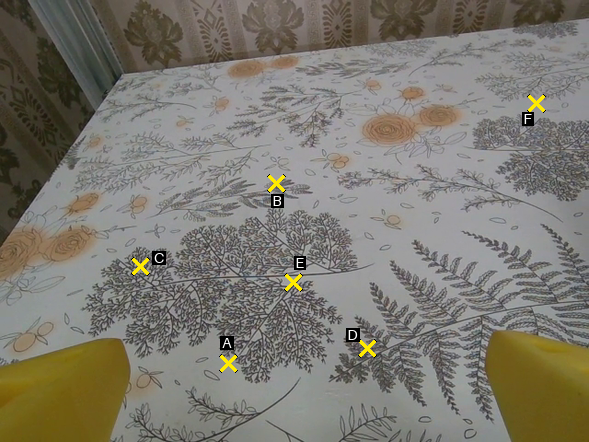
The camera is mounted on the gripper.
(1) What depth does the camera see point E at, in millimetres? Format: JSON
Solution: {"estimate_mm": 195}
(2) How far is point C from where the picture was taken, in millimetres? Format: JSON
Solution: {"estimate_mm": 216}
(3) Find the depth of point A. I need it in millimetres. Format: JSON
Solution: {"estimate_mm": 170}
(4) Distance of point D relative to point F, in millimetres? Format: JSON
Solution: {"estimate_mm": 240}
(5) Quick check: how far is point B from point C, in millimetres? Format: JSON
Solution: {"estimate_mm": 102}
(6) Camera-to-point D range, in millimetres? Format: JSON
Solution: {"estimate_mm": 167}
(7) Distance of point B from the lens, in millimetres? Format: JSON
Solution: {"estimate_mm": 250}
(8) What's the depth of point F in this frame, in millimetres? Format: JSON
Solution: {"estimate_mm": 275}
